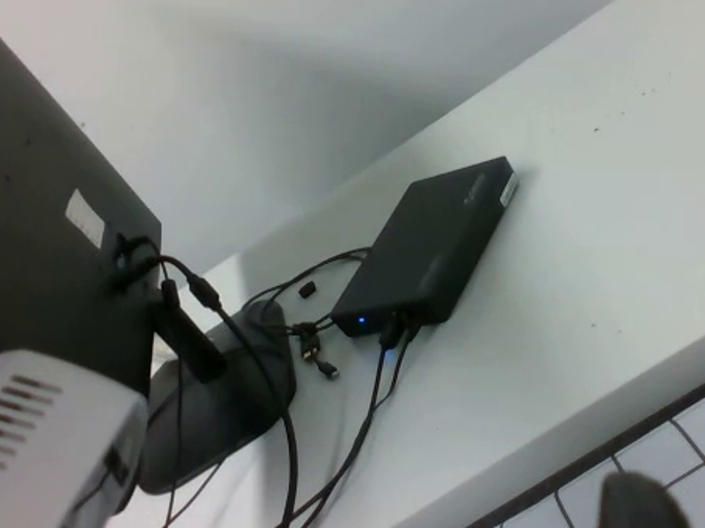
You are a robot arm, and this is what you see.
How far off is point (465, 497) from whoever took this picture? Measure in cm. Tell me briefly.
That's 61.3 cm.

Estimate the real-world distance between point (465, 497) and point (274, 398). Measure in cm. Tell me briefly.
About 24.6 cm, straight-line.

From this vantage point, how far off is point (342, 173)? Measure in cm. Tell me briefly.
It's roughly 130.2 cm from the lens.

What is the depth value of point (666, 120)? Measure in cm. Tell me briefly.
Estimated at 81.7 cm.

